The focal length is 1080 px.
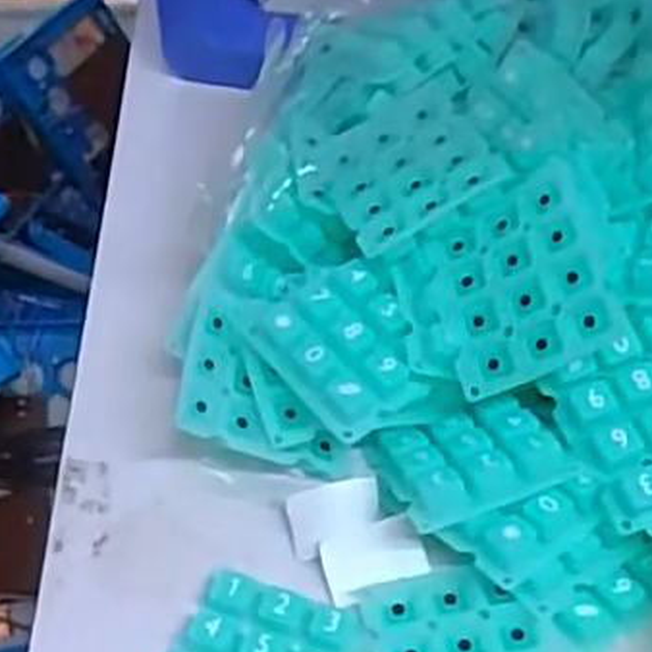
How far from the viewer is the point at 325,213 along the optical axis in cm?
35.7

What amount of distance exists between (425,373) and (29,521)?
1.560 feet

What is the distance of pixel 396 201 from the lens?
342 millimetres

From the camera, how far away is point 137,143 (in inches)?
18.30

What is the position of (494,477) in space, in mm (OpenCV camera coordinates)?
(47, 42, 303)

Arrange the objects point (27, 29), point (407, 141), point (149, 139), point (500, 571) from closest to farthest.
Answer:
point (500, 571)
point (407, 141)
point (149, 139)
point (27, 29)

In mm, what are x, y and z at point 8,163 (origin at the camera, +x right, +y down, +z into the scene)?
(-281, -145, 952)

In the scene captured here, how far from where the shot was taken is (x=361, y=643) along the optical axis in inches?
11.71

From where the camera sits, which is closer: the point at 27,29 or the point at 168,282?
the point at 168,282

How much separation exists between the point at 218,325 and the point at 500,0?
0.164 m

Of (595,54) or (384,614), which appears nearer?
(384,614)

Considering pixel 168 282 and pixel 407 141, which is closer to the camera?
pixel 407 141

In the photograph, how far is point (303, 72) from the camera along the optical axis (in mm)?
397

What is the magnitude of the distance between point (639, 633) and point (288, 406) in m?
0.119

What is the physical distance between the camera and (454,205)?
33.0 cm

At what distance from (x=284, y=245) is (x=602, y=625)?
151 millimetres

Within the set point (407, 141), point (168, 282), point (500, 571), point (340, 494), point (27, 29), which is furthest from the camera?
point (27, 29)

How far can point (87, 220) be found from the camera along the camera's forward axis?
98.5cm

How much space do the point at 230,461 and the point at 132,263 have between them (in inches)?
4.51

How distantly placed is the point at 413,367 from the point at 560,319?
0.046 meters

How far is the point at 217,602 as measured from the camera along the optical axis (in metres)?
0.303

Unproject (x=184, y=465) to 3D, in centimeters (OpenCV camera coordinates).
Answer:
(-4.5, 4.4, 34.2)

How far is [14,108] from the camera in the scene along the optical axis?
92.8 cm
